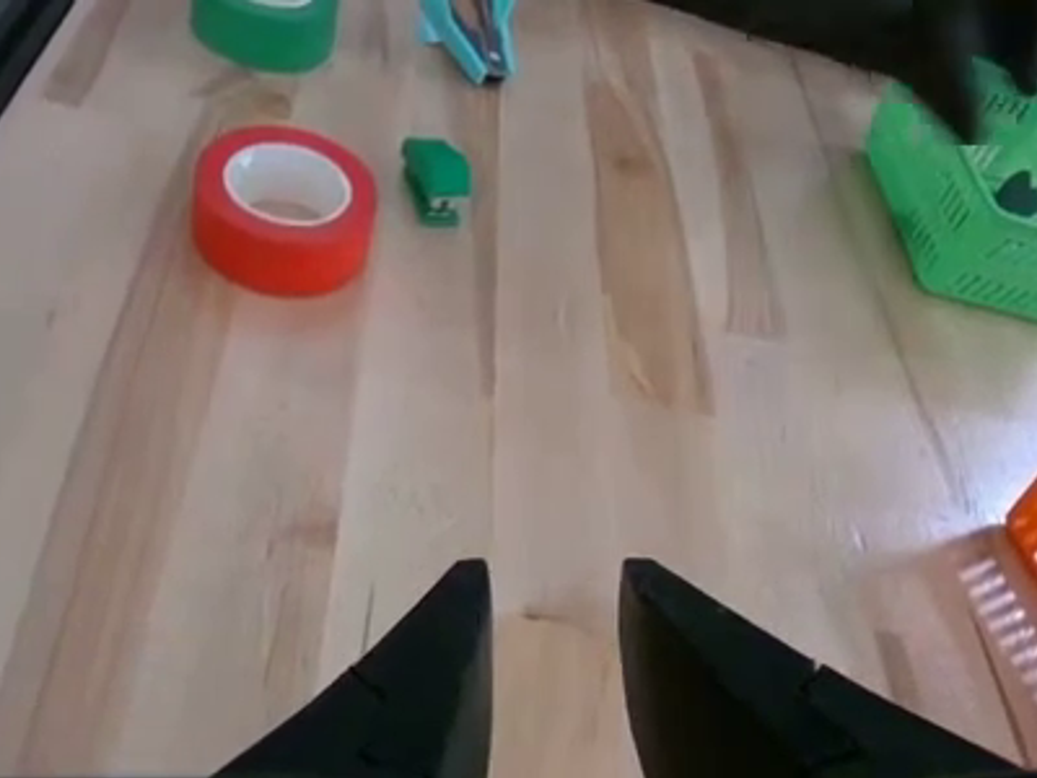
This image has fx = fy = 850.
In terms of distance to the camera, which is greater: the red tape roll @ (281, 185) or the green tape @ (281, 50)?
the green tape

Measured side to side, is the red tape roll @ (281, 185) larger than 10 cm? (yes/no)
no

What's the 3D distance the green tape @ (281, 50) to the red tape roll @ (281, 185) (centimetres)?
roughly 10.3 cm

